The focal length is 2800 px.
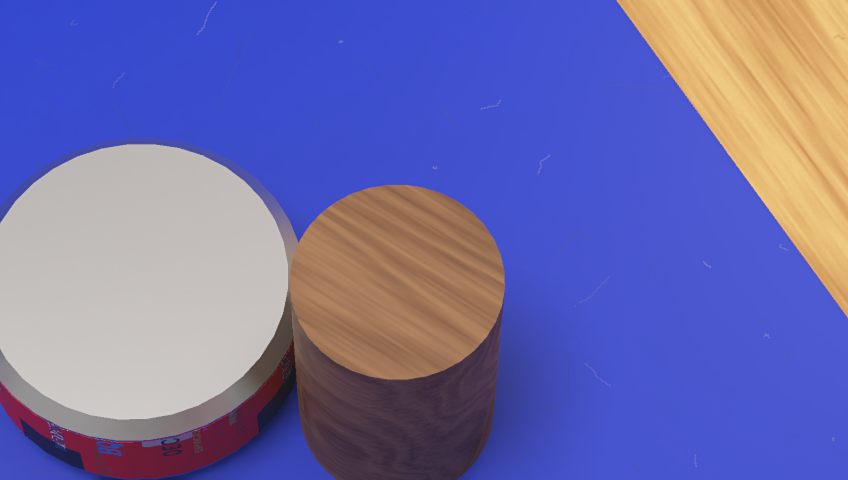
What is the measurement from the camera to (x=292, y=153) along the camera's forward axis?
76.4 cm

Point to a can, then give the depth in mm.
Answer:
(144, 308), 705 mm

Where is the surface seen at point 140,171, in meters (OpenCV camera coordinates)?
(-0.073, -0.018, 0.722)

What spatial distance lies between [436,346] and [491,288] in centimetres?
2.0

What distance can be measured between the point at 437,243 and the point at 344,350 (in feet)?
0.12

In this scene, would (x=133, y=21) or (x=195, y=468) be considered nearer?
(x=195, y=468)

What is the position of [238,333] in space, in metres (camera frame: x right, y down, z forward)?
(-0.046, 0.023, 0.702)

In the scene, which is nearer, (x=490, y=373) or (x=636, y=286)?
(x=490, y=373)

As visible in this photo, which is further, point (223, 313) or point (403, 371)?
point (223, 313)

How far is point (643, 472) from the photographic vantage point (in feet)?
2.38

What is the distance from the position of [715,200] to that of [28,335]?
19.0cm

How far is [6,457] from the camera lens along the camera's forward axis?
2.376 feet

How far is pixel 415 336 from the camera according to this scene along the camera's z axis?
0.66m

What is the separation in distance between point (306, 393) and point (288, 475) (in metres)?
0.04

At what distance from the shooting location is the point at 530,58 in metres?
0.78

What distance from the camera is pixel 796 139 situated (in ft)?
2.52

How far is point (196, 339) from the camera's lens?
70.1 cm

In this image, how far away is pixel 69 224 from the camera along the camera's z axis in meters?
0.71
